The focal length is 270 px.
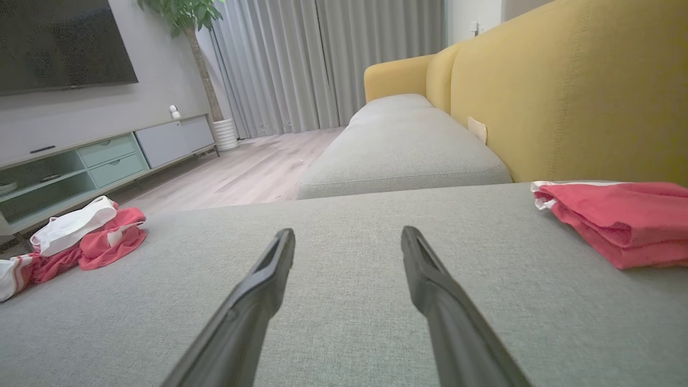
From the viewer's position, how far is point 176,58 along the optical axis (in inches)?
116.56

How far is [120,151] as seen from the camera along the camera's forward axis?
197.6 cm

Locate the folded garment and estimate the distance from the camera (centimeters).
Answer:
[612, 214], 23.7 centimeters

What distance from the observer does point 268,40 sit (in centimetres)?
344.4

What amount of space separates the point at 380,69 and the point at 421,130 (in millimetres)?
2075

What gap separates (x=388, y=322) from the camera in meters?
0.22

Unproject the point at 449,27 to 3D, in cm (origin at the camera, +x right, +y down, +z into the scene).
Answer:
(116.6, -209.2, 289.0)

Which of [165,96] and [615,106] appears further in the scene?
[165,96]

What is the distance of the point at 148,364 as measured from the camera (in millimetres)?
223

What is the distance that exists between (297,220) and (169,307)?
19.4 centimetres

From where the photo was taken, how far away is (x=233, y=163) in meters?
2.72

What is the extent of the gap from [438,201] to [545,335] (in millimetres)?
240

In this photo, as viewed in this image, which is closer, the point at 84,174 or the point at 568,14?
the point at 568,14

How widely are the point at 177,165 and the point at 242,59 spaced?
1.75m

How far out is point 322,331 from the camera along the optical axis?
0.22m

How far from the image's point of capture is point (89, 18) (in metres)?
1.98

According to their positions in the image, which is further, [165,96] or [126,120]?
[165,96]

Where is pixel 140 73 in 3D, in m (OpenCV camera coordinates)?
(-2.010, -1.393, 2.534)
